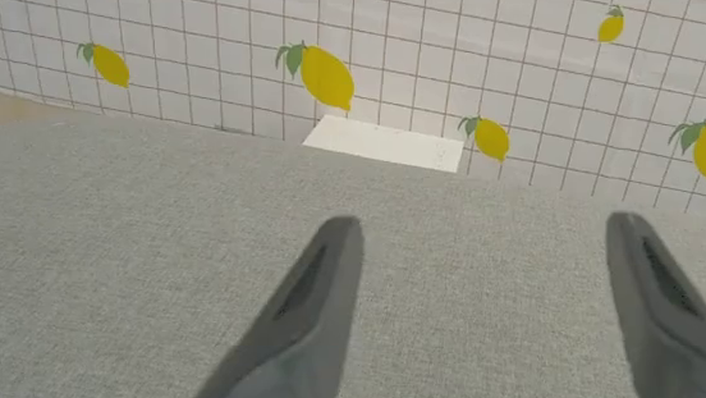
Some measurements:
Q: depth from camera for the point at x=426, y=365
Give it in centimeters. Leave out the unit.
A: 28.1
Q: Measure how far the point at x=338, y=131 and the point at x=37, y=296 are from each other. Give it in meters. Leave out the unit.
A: 0.675
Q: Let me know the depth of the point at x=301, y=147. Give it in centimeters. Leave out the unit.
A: 46.6
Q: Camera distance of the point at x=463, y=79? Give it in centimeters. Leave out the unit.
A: 91.1
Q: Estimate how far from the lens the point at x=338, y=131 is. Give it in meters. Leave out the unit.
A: 0.960
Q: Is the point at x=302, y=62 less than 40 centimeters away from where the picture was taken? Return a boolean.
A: False
